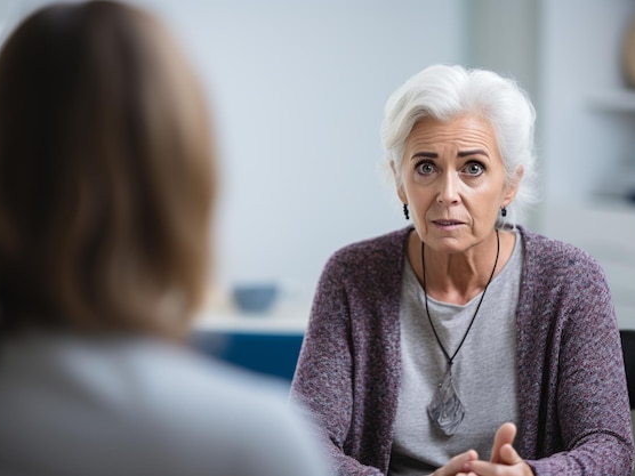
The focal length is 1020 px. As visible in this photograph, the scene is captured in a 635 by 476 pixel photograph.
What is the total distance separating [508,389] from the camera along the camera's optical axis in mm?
1803

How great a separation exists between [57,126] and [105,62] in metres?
0.06

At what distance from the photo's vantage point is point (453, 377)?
1.82m

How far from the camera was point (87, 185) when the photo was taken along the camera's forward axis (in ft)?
2.64

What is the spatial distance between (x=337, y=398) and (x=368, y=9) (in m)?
2.50

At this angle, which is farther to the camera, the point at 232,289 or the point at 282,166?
the point at 282,166

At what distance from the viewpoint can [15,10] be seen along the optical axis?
303cm

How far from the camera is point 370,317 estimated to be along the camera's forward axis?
1.88 meters

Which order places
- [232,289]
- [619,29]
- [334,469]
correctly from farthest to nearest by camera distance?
1. [619,29]
2. [232,289]
3. [334,469]

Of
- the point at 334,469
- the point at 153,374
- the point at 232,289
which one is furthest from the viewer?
the point at 232,289

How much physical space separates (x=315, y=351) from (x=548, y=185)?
6.08 feet

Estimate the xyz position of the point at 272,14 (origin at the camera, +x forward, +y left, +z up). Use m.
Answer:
(3.77, 0.17, 0.83)

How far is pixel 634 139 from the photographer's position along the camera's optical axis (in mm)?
3615

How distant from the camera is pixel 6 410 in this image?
0.80m

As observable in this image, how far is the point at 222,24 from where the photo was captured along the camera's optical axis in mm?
3651

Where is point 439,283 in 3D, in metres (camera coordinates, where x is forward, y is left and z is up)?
(1.91, -0.23, -0.09)

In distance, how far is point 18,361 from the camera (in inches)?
32.0

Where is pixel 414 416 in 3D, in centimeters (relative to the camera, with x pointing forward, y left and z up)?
(181, -17, -32)

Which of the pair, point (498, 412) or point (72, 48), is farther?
point (498, 412)

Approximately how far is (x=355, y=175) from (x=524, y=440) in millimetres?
2397

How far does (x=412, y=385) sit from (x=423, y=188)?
35cm

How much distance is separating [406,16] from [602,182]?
108 cm

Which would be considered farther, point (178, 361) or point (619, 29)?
point (619, 29)
